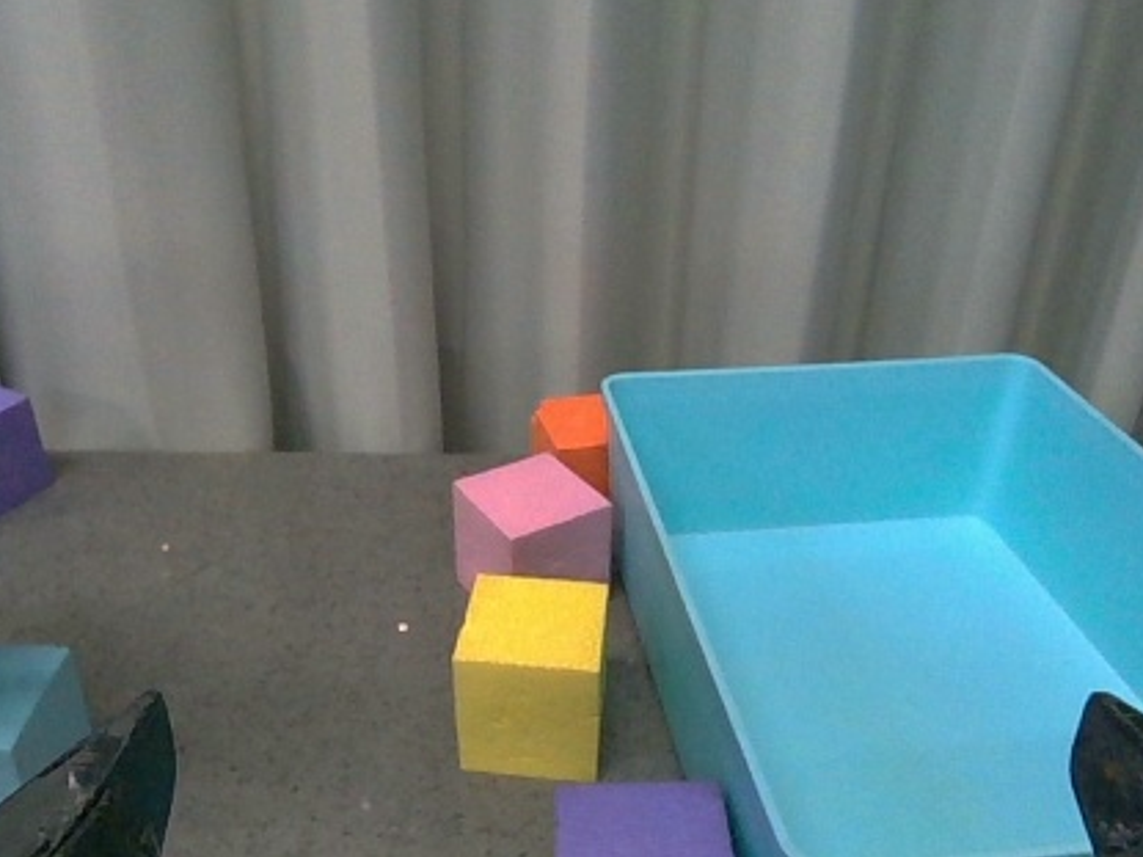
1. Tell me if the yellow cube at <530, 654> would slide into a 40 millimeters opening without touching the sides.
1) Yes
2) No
2)
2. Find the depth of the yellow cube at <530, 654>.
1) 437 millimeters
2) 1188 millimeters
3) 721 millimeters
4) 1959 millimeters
1)
